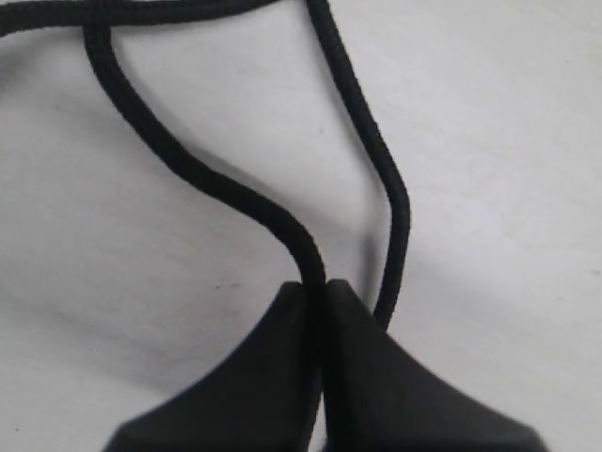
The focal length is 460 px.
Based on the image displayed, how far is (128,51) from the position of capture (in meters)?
0.136

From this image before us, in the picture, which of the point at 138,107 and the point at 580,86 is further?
the point at 580,86

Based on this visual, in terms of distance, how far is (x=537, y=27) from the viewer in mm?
160

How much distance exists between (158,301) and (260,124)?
0.069 metres

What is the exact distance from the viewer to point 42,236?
0.145 meters

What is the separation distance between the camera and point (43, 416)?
16.0 cm

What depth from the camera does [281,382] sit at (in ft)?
0.228

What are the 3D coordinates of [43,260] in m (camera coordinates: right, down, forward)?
(-0.080, 0.017, 0.147)

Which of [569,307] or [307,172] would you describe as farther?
[569,307]

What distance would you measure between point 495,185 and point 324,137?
0.068 meters

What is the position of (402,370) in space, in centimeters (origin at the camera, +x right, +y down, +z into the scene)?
(1.6, 2.6, 7.4)

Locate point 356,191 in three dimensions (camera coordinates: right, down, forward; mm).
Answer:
(20, -6, 162)

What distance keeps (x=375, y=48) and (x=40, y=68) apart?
0.329 ft

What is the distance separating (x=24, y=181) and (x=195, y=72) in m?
0.060

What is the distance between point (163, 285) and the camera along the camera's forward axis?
15.7cm

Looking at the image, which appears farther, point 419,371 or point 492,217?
point 492,217

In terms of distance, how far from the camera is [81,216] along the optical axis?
0.477 feet

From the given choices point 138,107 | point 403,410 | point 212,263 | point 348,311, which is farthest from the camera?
point 212,263

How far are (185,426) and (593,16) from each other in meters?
0.183

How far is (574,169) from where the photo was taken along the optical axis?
177 millimetres

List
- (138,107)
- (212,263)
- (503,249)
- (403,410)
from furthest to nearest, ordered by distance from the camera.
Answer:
(503,249)
(212,263)
(138,107)
(403,410)

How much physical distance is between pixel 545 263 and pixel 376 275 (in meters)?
0.070

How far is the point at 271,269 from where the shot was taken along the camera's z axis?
0.535 feet
